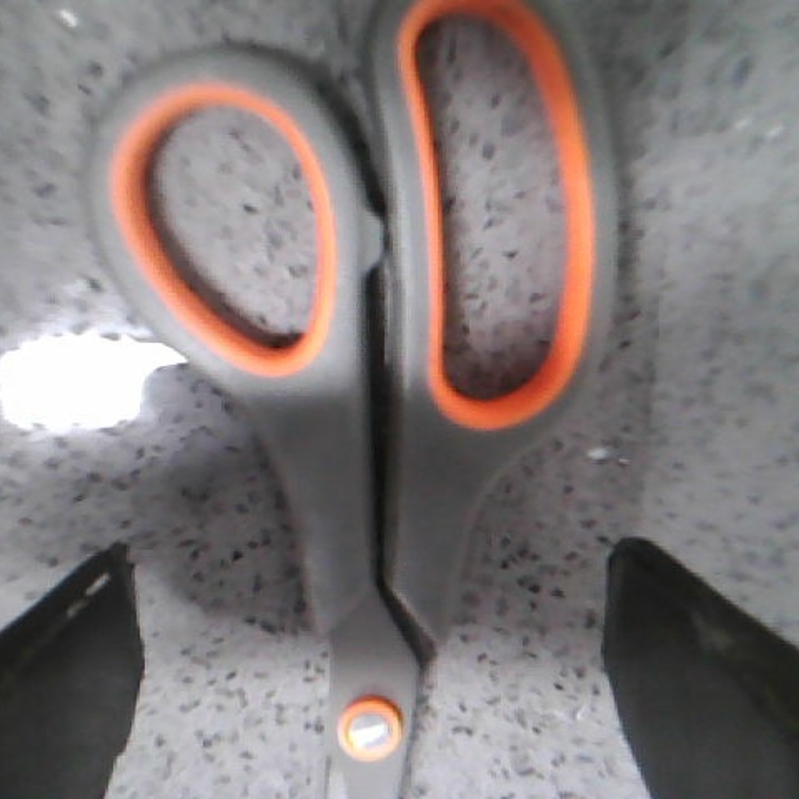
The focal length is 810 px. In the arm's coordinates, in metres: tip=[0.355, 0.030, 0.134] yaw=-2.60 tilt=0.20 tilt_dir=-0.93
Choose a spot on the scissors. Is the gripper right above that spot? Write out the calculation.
Scissors: pixel (383, 498)
Going straight down, the gripper lands at: (378, 561)
Gap right in the picture ~ 0.001 m
Gap up in the picture ~ 0.011 m
Picture right, in the arm's axes = (cos(yaw), sin(yaw)) = (cos(-2.60), sin(-2.60)) = (-0.857, -0.516)
Picture up, in the arm's axes = (-sin(yaw), cos(yaw)) = (0.516, -0.857)
Move = gap right * picture right + gap up * picture up = 0.001 * (-0.857, -0.516) + 0.011 * (0.516, -0.857) = (0.005, -0.010) m
New position = tip + move = (0.355, 0.030) + (0.005, -0.010) = (0.360, 0.020) m
Distance to move = sqrt(0.005**2 + (-0.010)**2) = 0.011 m
Lined up (within 0.02 m)? 0.011 < 0.02, so yes
